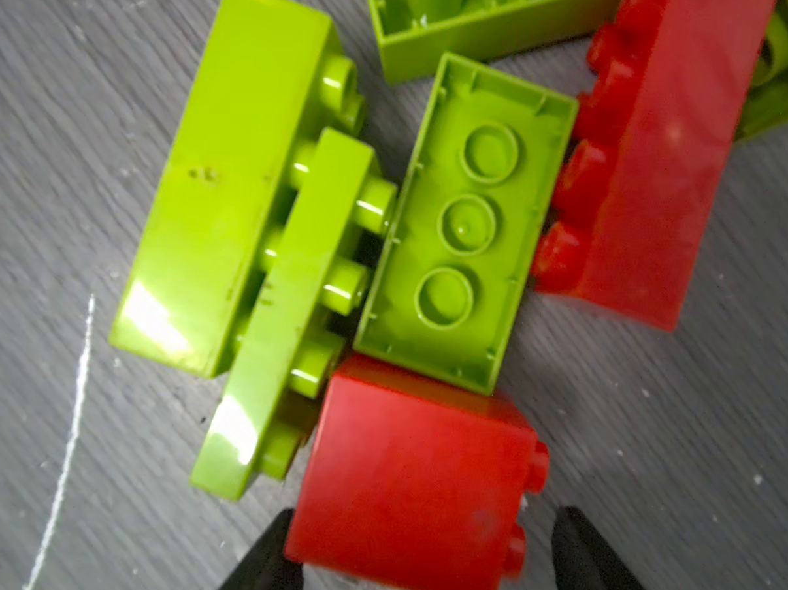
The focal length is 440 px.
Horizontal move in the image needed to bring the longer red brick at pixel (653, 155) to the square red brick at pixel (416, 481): left.
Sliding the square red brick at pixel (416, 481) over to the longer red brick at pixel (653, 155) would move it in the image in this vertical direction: up.
